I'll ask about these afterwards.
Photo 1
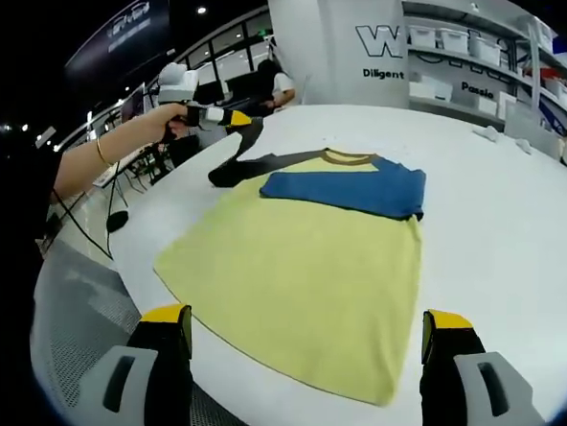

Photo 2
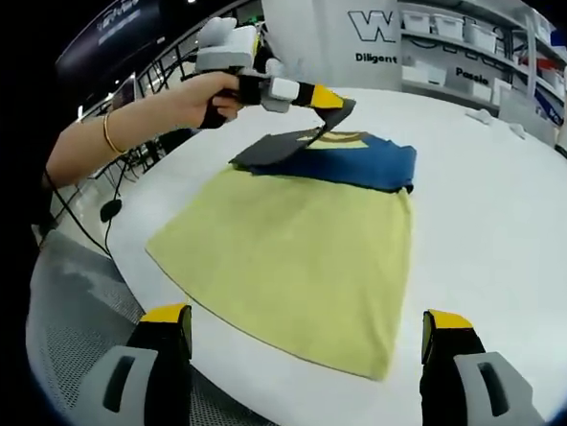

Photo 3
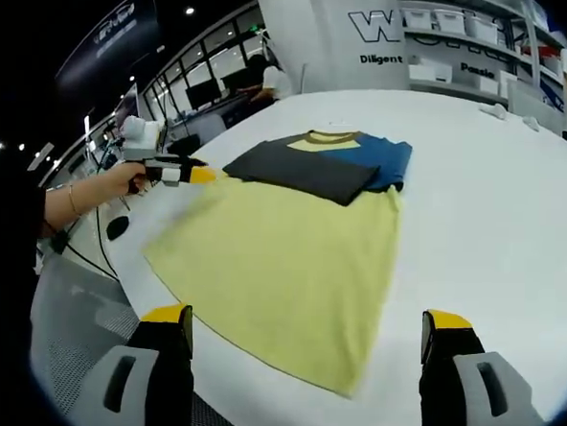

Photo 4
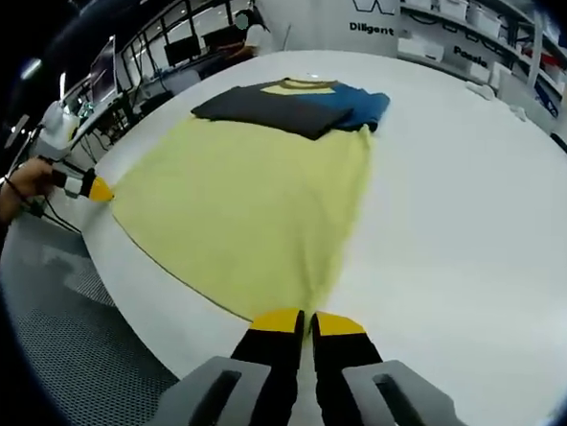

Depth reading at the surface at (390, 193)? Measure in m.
roughly 0.16 m
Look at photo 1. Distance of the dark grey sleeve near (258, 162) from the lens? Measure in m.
roughly 0.50 m
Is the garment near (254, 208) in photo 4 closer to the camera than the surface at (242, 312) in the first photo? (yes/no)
yes
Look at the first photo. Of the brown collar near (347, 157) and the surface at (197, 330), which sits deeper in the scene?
the brown collar near (347, 157)
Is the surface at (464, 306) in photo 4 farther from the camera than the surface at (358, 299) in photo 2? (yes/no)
no
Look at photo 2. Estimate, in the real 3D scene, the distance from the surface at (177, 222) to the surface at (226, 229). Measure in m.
roughly 0.11 m
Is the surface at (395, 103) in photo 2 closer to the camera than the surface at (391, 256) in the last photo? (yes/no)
no
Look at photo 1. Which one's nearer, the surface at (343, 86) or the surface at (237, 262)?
the surface at (237, 262)
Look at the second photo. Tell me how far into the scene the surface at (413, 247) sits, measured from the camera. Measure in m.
roughly 0.19 m
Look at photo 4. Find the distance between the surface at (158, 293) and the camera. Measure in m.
roughly 0.14 m
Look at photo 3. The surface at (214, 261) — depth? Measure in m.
roughly 0.24 m
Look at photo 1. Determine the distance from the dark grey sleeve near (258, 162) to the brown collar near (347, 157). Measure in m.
roughly 0.22 m
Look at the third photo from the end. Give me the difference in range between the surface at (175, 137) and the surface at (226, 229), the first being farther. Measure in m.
roughly 1.96 m
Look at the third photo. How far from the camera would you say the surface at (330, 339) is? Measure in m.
roughly 0.14 m
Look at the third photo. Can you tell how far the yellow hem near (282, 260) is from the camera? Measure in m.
roughly 0.21 m
